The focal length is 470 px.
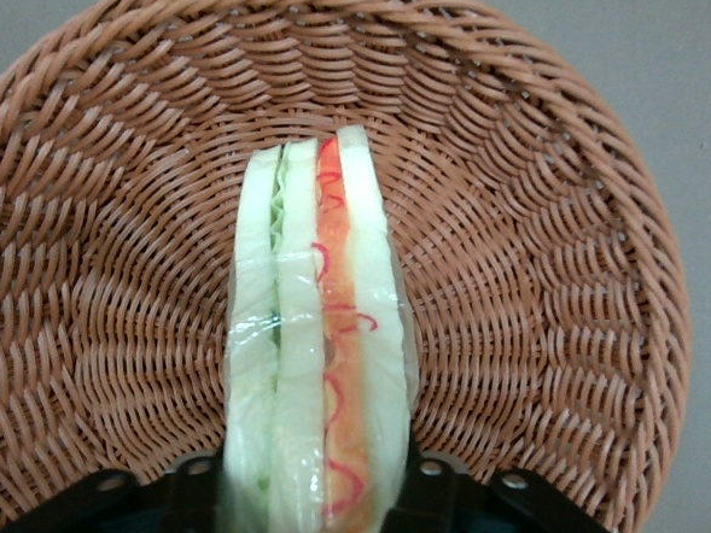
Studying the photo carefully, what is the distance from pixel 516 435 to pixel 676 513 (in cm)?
10.6

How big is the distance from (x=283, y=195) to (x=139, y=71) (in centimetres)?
7.8

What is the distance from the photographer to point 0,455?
0.632 ft

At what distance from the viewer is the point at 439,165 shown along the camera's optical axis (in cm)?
20.3

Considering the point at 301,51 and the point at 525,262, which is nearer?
the point at 301,51

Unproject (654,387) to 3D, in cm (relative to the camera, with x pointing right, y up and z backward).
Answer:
(10.8, -4.4, -16.6)

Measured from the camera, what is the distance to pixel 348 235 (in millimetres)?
142

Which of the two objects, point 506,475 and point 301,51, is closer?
point 506,475

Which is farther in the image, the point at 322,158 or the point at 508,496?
the point at 322,158

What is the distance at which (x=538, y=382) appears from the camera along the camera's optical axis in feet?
0.70

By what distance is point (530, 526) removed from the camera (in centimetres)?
9.3

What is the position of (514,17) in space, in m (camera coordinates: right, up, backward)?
(0.071, 0.111, -0.209)

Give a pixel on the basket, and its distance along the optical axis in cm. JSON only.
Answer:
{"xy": [528, 223], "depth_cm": 19.9}

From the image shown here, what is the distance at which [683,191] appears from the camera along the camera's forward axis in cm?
21.7

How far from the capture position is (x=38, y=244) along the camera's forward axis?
7.67 inches

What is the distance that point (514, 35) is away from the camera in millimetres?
154

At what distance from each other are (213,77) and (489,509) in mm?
175

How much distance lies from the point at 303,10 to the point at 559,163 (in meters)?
0.10

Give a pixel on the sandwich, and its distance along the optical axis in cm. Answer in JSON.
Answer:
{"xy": [321, 321], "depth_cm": 12.9}
